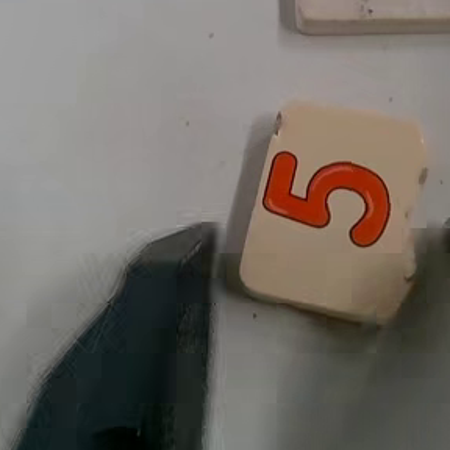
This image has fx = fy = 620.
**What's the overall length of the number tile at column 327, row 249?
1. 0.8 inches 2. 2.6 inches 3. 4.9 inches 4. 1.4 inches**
4

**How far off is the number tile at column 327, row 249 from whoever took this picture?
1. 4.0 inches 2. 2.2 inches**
1

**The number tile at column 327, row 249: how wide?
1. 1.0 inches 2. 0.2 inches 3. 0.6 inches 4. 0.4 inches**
1

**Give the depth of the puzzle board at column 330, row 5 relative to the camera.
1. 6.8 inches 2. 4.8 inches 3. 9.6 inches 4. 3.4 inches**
2

